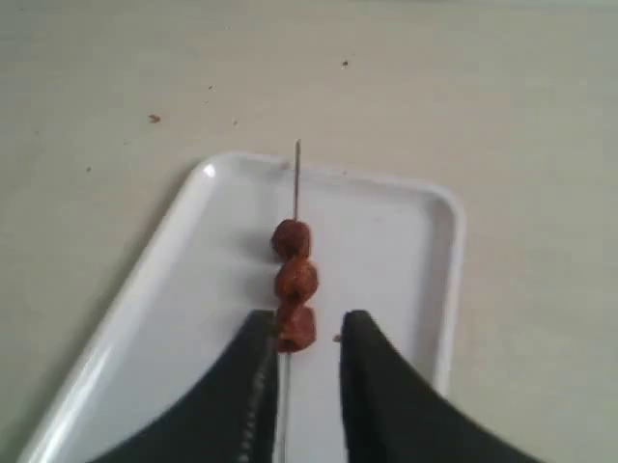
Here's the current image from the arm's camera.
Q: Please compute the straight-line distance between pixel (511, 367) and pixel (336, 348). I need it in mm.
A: About 96 mm, straight-line.
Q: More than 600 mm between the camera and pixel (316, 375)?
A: no
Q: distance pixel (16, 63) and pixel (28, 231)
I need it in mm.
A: My estimate is 217 mm.
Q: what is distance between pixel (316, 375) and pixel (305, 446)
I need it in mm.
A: My estimate is 35 mm.
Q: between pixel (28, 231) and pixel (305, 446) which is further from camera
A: Pixel (28, 231) is the farther one.
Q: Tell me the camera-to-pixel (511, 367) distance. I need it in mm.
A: It's 262 mm away.
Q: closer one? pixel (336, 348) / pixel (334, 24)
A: Pixel (336, 348), by the look of it.
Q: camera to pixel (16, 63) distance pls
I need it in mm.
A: Somewhere near 454 mm.
